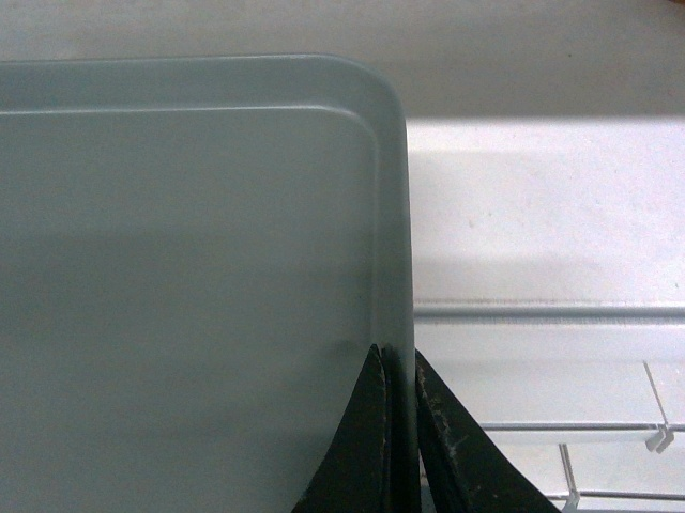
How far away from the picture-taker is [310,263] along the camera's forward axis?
0.402ft

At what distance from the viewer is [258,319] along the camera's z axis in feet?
0.376

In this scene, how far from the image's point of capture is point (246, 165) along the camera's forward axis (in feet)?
0.463

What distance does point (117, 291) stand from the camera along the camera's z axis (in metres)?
0.121

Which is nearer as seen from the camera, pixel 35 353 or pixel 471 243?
pixel 35 353

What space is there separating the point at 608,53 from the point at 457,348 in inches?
10.44

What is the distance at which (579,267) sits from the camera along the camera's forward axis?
0.208 metres

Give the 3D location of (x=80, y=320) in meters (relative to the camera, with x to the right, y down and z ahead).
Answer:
(-0.074, 0.016, 0.117)

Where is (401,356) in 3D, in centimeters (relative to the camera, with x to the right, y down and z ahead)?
(1.1, 2.0, 9.4)

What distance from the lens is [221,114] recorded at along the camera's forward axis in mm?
152

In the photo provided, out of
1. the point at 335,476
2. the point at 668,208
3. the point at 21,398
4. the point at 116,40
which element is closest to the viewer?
the point at 335,476

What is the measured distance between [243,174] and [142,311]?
5.3cm

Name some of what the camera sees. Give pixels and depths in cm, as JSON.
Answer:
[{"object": "tray", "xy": [182, 268], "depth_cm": 12.3}]

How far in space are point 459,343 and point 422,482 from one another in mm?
131

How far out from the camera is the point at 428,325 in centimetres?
19.5

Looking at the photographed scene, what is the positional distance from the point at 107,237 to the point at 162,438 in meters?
0.065

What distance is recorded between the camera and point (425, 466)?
0.247 feet

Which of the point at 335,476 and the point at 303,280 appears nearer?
the point at 335,476
